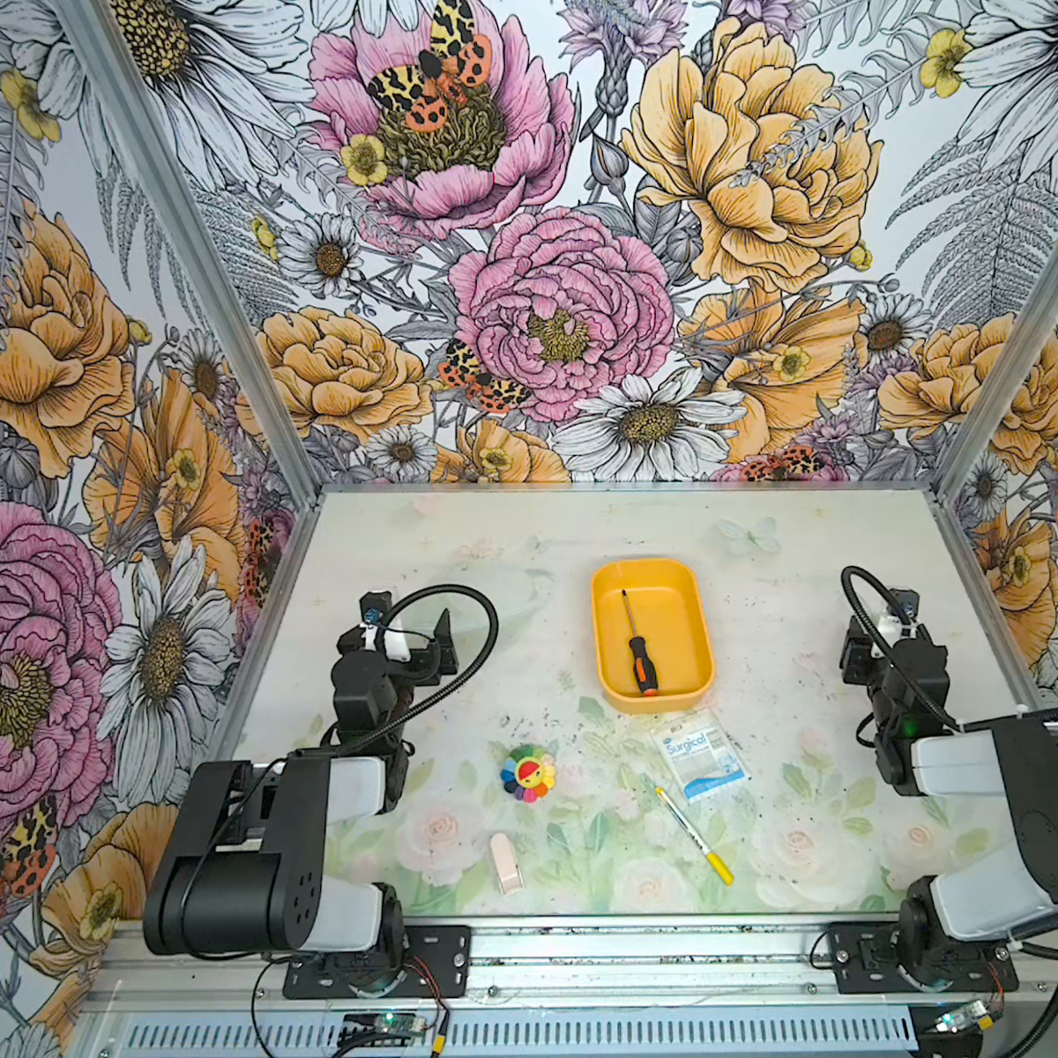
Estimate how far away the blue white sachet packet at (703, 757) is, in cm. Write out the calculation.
Physical span ~ 9.8 cm
Opposite edges: (686, 723), (720, 791)
Span in the image = sqrt((720 - 686)**2 + (791 - 723)**2) = 76 px
Focal length ~ 670 px
Depth = focal length * physical span / span in the image = 670 * 9.8 / 76 = 86.4 cm
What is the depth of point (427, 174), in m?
0.866
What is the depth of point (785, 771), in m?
0.902
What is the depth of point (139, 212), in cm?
82.5
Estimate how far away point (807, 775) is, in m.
0.896
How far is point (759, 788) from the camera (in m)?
0.886
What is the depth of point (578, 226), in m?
0.919
